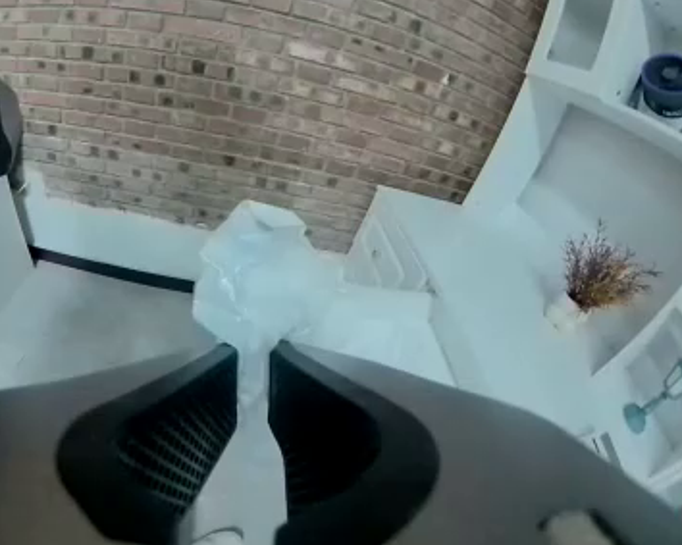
How far off is the crumpled wad at 262,266 from whoever took this picture?
A) 0.117 metres
B) 0.248 metres
C) 0.055 metres
Answer:
A
depth check: pixel 272,276 vs pixel 157,201, which is farther
A) pixel 157,201
B) pixel 272,276
Answer:
A
Find the real distance, not the image one, between the crumpled wad at 262,266 and pixel 91,153.
A) 2.665 metres
B) 1.132 metres
C) 0.737 metres
D) 1.737 metres
Answer:
B
How far from the camera would you say pixel 430,153 is?
A) 1.058 metres
B) 0.518 metres
C) 1.513 metres
D) 0.740 metres
Answer:
A
How far is pixel 157,201 away from pixel 166,210?
A) 0.029 metres
B) 0.213 metres
C) 0.109 metres
D) 0.056 metres
Answer:
D
